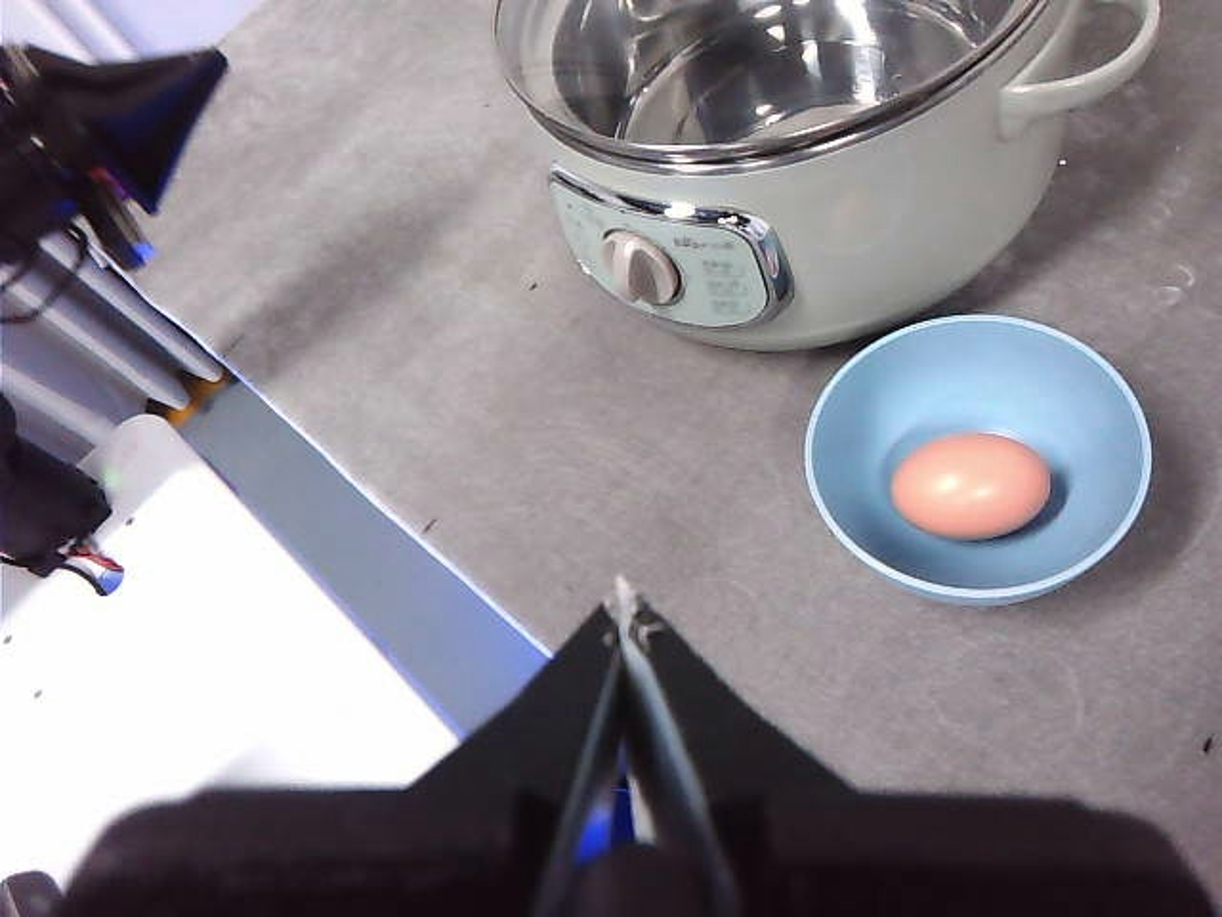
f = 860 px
### How far is the brown egg at pixel (972, 484) from the blue plate at pixel (850, 497)?
It's about 4.7 cm.

### How wide is the brown egg at pixel (972, 484), for grasping purposes?
roughly 4.2 cm

